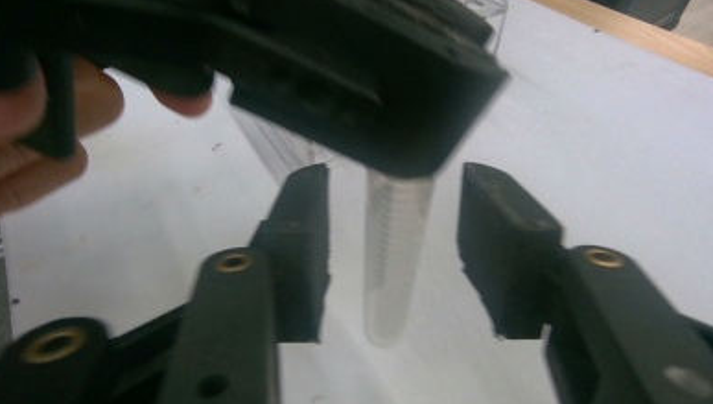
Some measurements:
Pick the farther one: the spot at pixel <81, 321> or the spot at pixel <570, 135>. spot at pixel <570, 135>
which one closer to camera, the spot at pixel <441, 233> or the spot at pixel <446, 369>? spot at pixel <446, 369>
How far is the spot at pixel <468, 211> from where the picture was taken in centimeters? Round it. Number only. 10
